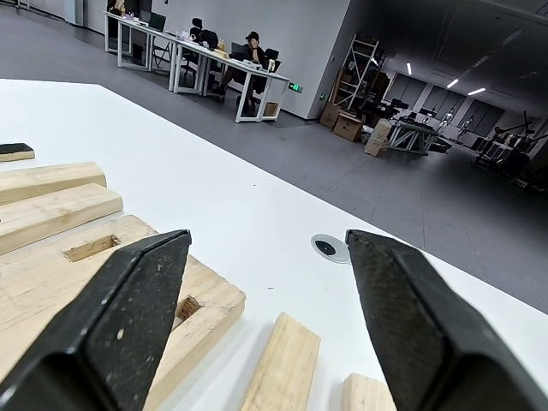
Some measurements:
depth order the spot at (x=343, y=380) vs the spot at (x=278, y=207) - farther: the spot at (x=278, y=207)
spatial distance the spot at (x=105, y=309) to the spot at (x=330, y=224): 14.6 inches
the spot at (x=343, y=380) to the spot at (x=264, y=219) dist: 8.4 inches
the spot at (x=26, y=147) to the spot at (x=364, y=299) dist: 16.1 inches
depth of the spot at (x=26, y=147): 12.2 inches
